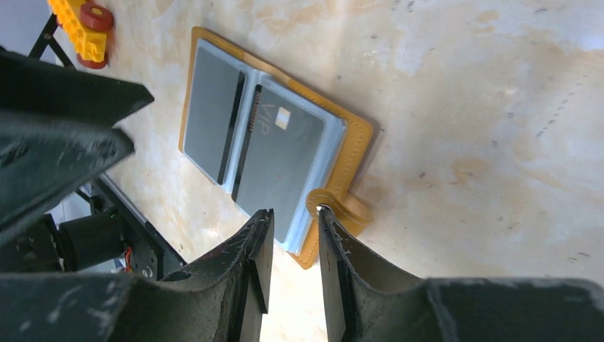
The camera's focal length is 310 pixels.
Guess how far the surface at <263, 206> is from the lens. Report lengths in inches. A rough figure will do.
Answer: About 8 in from the camera.
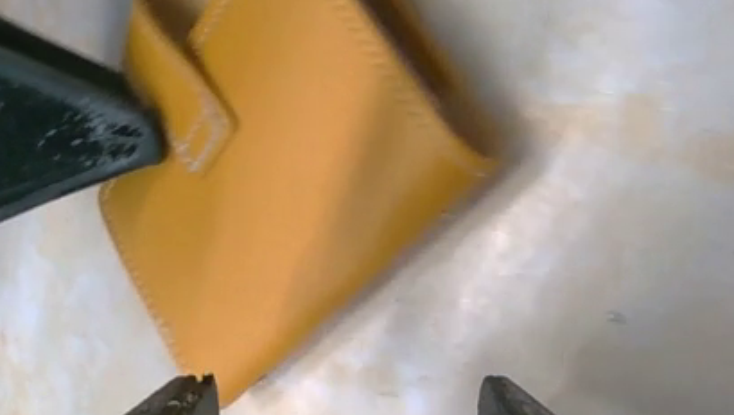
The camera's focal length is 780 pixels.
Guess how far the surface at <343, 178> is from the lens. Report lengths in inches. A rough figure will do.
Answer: About 6 in from the camera.
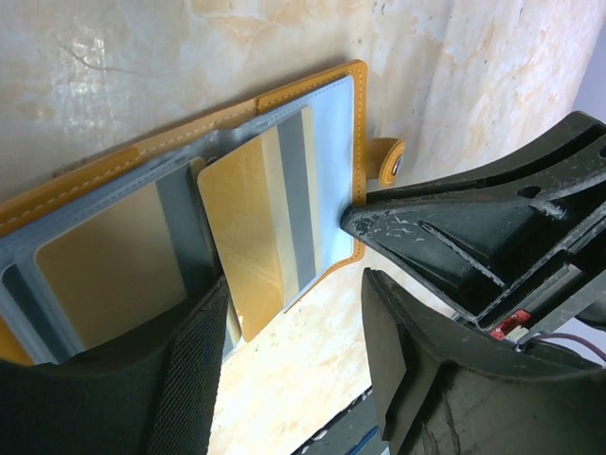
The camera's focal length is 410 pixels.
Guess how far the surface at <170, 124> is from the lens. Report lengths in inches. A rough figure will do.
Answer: About 5 in from the camera.
